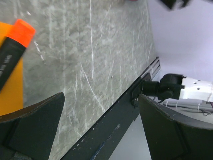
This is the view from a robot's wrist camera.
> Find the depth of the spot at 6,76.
16.8 centimetres
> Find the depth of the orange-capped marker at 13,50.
17.1 centimetres
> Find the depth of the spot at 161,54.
71.9 centimetres
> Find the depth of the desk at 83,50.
29.2 centimetres
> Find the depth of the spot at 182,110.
73.8 centimetres
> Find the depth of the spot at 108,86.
36.4 centimetres
